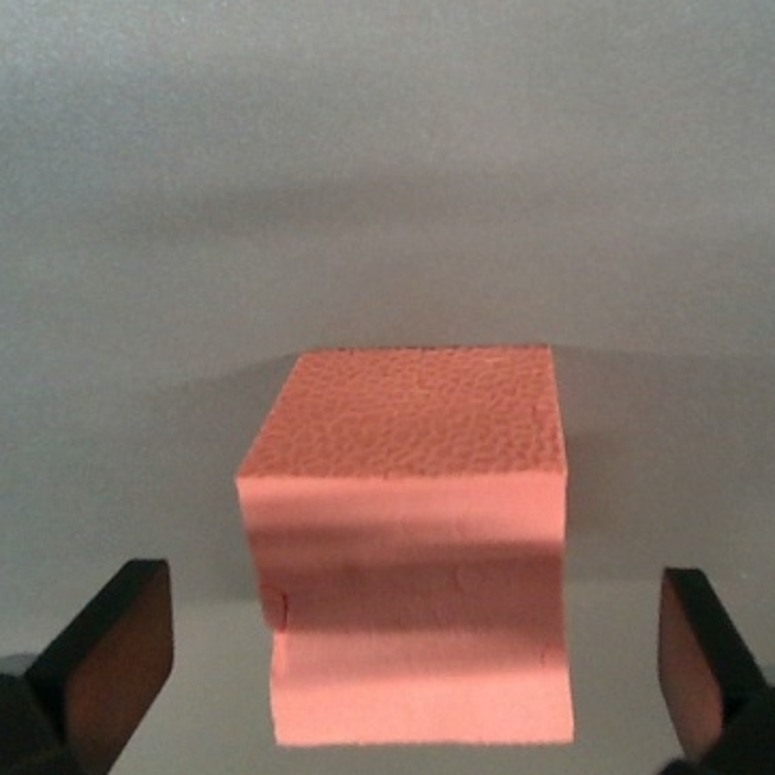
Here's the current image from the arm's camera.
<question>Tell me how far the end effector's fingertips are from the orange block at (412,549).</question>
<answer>about 1.0 in</answer>
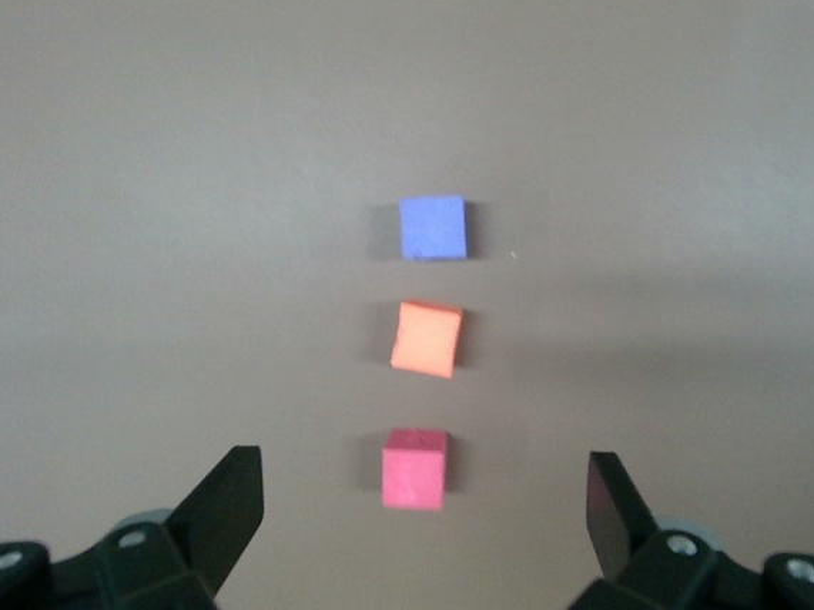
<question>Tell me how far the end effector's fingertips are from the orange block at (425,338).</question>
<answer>about 15.8 in</answer>
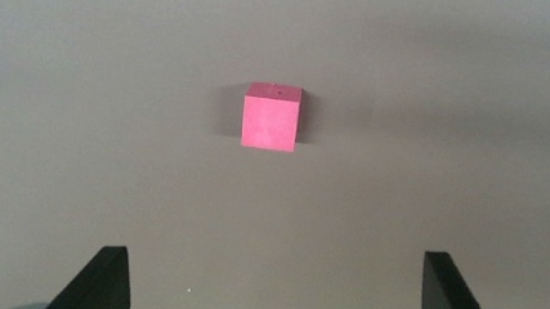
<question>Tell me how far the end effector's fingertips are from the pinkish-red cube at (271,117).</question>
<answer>about 15.3 in</answer>
